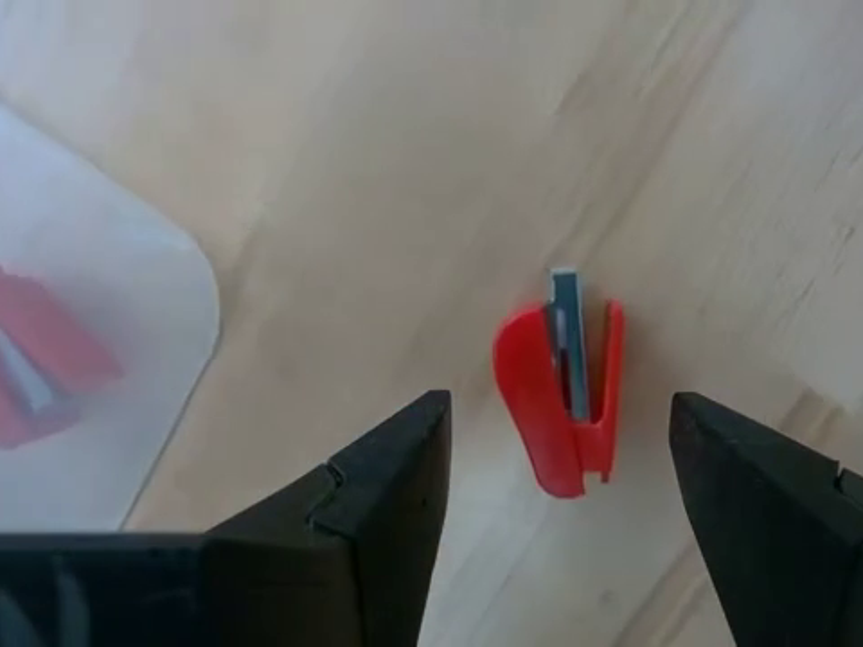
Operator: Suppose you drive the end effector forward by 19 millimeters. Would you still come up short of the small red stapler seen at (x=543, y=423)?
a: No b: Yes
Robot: a: No
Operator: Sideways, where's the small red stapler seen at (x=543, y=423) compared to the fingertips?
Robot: 3 millimeters to the left
